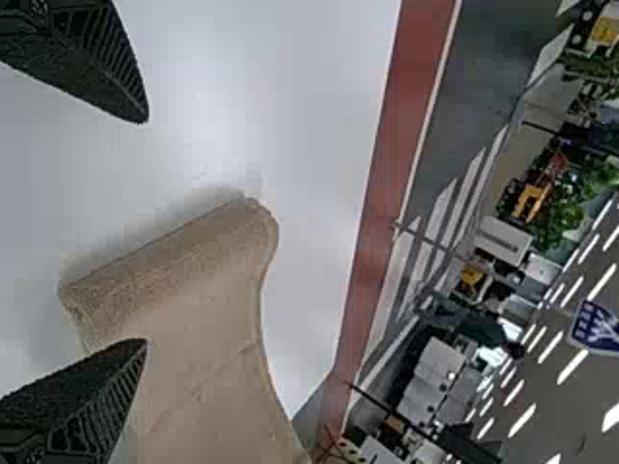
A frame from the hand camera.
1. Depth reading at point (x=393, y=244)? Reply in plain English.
It's 3.70 m away.
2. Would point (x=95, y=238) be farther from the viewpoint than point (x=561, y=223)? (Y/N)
N
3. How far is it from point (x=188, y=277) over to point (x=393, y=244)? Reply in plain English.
Somewhere around 3.49 m.
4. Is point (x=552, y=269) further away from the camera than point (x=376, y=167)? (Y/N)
Y
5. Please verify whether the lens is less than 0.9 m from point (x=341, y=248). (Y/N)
Y
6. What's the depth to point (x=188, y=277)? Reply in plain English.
It's about 0.31 m away.
